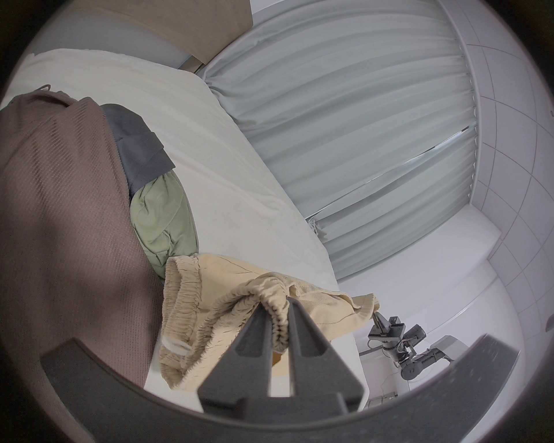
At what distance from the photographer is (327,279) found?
96.5cm

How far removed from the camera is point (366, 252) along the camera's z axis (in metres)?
1.739

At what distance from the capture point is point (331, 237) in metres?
1.582

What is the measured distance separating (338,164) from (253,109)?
2.408 feet

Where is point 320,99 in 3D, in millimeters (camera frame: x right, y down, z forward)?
(289, -804, 799)

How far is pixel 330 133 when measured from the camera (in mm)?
938

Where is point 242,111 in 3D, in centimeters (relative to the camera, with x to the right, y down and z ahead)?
(-22.3, -71.2, 82.6)

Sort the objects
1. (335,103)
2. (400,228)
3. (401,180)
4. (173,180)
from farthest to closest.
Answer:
(400,228), (401,180), (335,103), (173,180)

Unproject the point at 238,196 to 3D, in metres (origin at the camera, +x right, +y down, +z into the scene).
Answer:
(-0.110, -0.072, 0.423)

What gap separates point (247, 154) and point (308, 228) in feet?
2.613

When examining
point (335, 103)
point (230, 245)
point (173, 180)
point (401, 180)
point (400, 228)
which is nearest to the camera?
point (173, 180)

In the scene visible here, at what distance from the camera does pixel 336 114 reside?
851mm

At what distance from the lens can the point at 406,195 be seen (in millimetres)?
1221

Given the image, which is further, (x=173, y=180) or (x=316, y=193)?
(x=316, y=193)

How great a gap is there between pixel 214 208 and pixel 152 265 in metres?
0.184

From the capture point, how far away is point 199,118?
412mm

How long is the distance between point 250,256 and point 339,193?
115.0 centimetres

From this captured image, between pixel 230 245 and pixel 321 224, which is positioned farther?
pixel 321 224

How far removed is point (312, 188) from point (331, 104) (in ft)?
2.146

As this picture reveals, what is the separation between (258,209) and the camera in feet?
1.681

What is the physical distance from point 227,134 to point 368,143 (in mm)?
1018

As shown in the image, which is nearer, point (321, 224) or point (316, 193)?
point (316, 193)

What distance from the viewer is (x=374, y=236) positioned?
5.225ft
